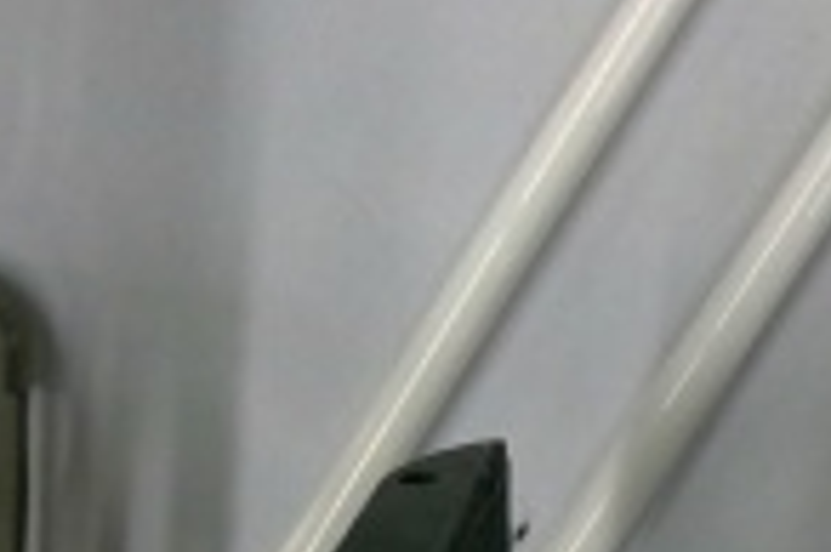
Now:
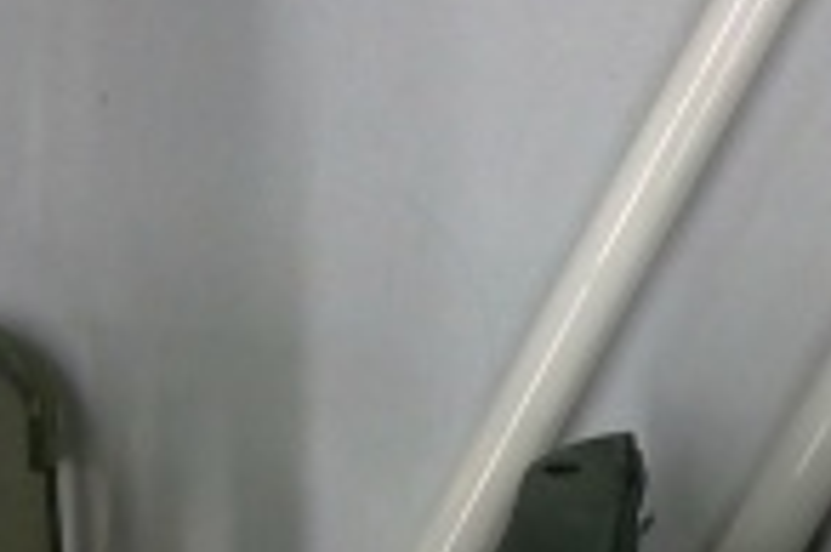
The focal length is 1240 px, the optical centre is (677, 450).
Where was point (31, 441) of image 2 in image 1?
[8, 367]
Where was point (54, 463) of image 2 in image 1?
[26, 387]
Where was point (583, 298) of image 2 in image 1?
[479, 283]
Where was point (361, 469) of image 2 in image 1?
[285, 413]
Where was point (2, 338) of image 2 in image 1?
out of view
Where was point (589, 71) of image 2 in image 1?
[496, 93]
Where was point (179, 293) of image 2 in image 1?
[142, 252]
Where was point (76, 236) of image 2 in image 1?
[59, 197]
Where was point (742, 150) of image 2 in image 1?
[619, 169]
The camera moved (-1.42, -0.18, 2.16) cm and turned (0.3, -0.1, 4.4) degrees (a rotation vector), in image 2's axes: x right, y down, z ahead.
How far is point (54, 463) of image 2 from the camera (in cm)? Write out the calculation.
In image 1: (26, 387)
Lens distortion: small
Corrected for the turn = (26, 387) rotated by (-0.3, 0.1, -4.4) degrees = (26, 444)
Shift in x = 26 - 54 = -28 px
Pixels from centre = 26 - 677 = -651 px
Depth = (focal length * move right - pixels from centre * move ahead) / shift = (1240 * (-1.42) - (-651) * 2.16) / (-28) = (-1760.8 - (-1406.16)) / (-28) = -354.64 / (-28) = 12.7 cm
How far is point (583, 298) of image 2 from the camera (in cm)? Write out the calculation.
In image 1: (479, 283)
Lens distortion: small
Corrected for the turn = (479, 283) rotated by (-0.3, 0.1, -4.4) degrees = (469, 305)
Shift in x = 469 - 583 = -114 px
Pixels from centre = 469 - 677 = -208 px
Depth = (focal length * move right - pixels from centre * move ahead) / shift = (1240 * (-1.42) - (-208) * 2.16) / (-114) = (-1760.8 - (-449.28)) / (-114) = -1311.52 / (-114) = 11.5 cm
